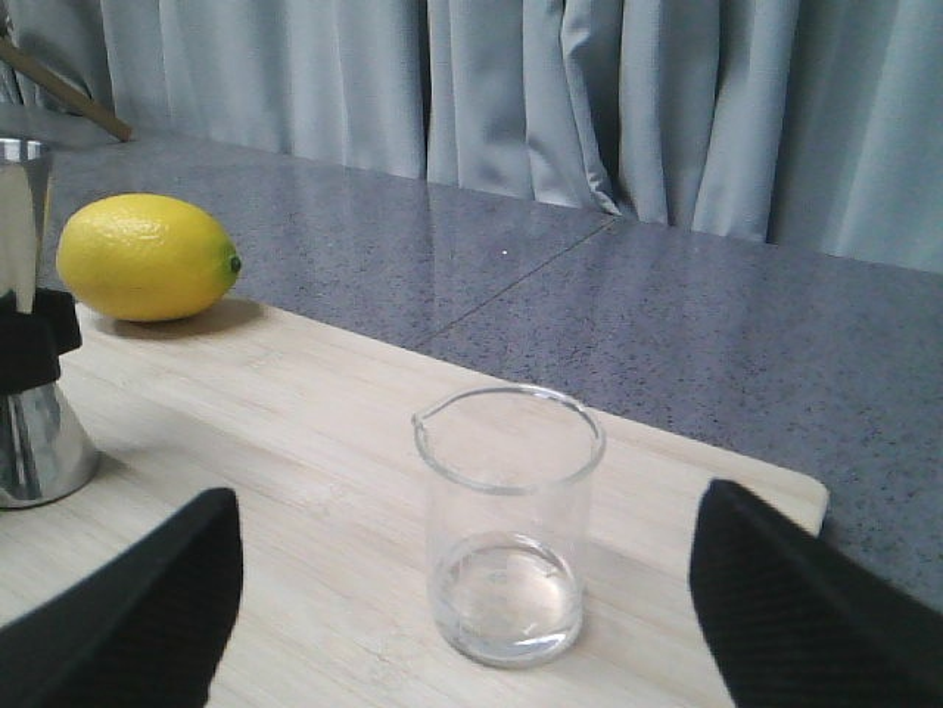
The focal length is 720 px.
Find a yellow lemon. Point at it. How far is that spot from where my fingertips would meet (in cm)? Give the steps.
Where the fingertips would meet: pixel (481, 534), depth ≈ 11.7 cm
Yellow lemon: pixel (145, 257), depth ≈ 33.6 cm
Ahead = object depth − fingertip depth = 33.6 − 11.7 = 21.9 cm
Right of the fingertips ≈ -15.4 cm
Down from the fingertips ≈ -6.9 cm
Total distance = √(ahead² + right² + down²) = √(21.9² + (-15.4)² + (-6.9)²) = 27.6 cm
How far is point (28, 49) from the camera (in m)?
0.946
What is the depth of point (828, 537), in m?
0.263
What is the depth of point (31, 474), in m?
0.245
